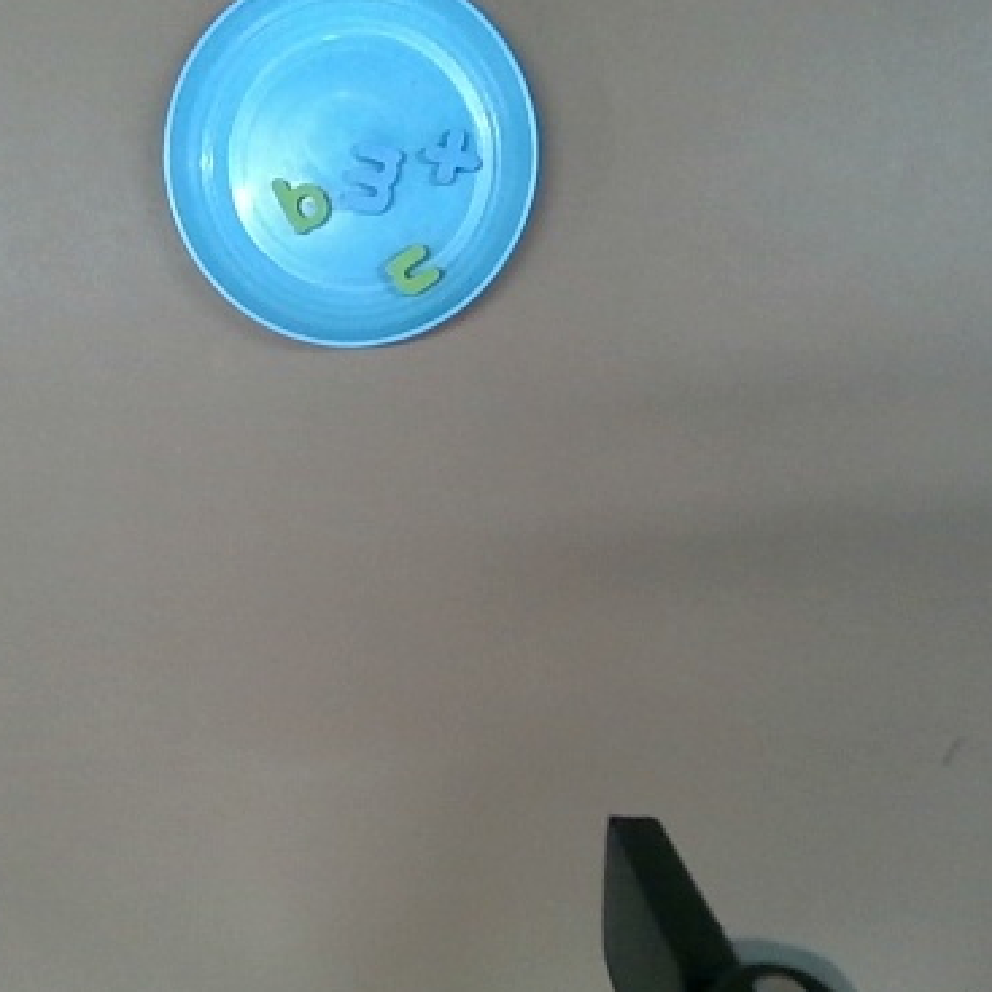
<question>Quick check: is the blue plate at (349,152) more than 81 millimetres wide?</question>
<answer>Yes</answer>
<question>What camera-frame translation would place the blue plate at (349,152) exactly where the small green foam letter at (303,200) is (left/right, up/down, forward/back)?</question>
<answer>Left 25 millimetres; down 26 millimetres; forward 4 millimetres</answer>
